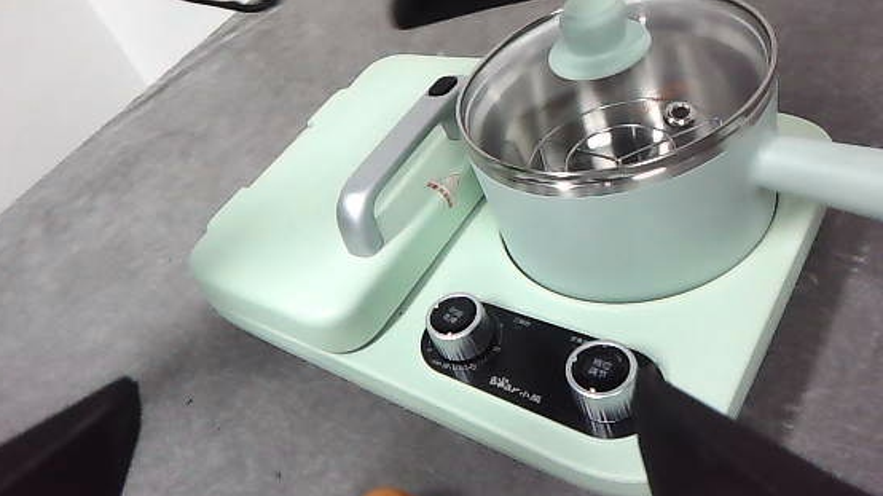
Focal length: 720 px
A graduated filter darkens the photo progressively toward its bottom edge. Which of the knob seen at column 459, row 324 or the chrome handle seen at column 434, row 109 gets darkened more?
the knob
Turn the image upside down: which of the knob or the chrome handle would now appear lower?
the chrome handle
